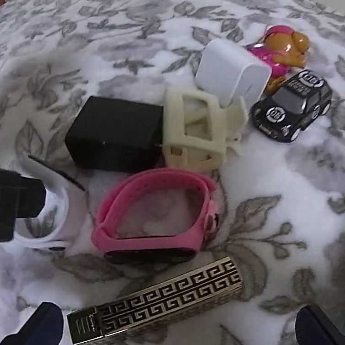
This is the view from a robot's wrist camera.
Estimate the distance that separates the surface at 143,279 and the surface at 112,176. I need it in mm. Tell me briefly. Around 68 mm, point to point.
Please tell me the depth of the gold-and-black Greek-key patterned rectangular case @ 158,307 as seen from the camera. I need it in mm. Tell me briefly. Close to 106 mm.
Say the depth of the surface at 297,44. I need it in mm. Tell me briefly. Maybe 198 mm.
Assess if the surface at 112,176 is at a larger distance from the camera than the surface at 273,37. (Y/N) N
